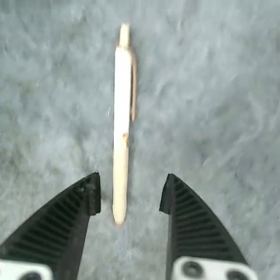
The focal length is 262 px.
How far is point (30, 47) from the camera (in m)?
0.168
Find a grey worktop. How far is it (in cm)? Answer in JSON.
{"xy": [1, 87], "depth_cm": 17.6}
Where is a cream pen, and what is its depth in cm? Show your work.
Position in the image: (123, 116)
Endpoints: (122, 222), (126, 23)
Size in the image = √((126 − 122)² + (222 − 23)²) = 199 px
True size ≈ 14.8 cm
Depth = focal length × true size ÷ size in the image = 262 × 14.8 ÷ 199 = 19.5 cm
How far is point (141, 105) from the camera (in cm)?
18.4
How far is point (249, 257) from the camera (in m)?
0.234
